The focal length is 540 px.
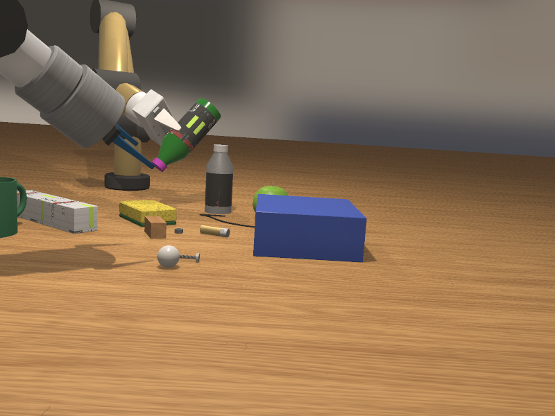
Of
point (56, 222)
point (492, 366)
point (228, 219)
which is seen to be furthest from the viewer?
point (228, 219)

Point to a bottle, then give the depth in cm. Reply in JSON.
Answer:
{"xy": [187, 134], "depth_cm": 109.9}

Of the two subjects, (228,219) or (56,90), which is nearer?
(56,90)

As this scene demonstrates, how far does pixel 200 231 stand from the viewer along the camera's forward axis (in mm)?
908

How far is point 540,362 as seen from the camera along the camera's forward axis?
480mm

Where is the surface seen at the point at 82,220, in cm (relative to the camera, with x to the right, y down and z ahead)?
(-31.1, 2.0, 85.9)

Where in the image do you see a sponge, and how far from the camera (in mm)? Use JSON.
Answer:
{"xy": [146, 209], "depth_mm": 938}

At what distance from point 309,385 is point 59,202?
0.62m

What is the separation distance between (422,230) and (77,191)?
0.80m

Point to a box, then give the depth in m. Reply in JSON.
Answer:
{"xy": [309, 229], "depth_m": 0.780}

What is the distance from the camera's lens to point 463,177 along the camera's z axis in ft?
7.64

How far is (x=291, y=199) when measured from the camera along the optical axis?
0.91 m

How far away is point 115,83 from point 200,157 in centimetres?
134.5

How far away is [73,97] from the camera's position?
61.0 centimetres

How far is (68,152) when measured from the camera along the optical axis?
7.678 feet

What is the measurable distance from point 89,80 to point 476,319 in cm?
51.0

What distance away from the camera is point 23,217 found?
0.94m

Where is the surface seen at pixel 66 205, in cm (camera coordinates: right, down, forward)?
(-33.8, -0.4, 86.3)

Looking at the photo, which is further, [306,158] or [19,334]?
[306,158]

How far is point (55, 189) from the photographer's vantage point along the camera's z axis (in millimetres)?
1285
